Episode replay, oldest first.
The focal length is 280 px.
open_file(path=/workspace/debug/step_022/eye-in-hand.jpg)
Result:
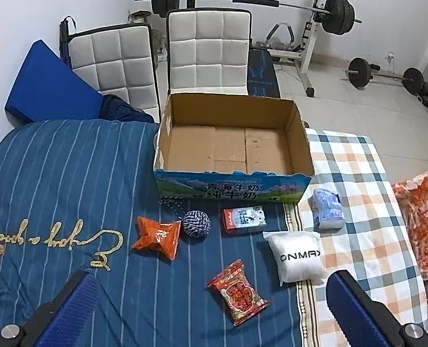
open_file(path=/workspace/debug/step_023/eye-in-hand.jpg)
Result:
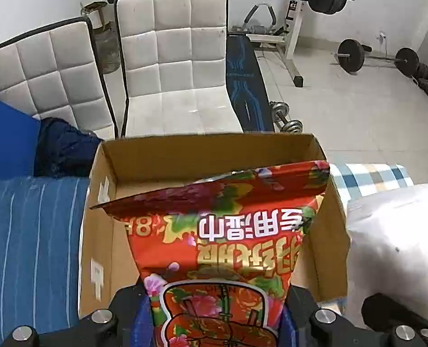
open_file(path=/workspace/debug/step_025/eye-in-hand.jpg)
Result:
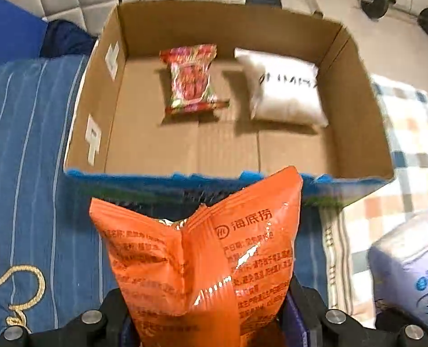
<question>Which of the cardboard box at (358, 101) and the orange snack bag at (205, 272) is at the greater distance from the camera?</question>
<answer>the cardboard box</answer>
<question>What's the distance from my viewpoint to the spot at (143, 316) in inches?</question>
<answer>2.9 inches</answer>
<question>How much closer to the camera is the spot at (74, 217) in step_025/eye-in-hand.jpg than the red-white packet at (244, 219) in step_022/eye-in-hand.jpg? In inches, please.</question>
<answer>7.1 inches</answer>
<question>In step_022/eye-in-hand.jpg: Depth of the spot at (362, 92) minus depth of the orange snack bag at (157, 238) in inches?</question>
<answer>74.4 inches</answer>
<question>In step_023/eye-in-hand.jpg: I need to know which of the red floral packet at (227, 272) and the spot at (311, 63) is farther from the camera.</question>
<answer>the spot at (311, 63)</answer>
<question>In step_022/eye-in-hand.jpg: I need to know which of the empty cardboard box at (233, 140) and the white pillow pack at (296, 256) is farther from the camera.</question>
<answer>the empty cardboard box</answer>
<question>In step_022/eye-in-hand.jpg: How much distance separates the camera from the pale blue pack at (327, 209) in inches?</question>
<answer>20.3 inches</answer>
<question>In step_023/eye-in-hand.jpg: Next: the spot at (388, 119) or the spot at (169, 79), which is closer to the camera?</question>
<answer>the spot at (169, 79)</answer>
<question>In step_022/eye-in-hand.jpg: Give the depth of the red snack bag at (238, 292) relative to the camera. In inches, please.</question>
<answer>16.7 inches</answer>
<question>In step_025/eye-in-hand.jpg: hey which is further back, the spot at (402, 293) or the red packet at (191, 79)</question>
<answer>the red packet at (191, 79)</answer>
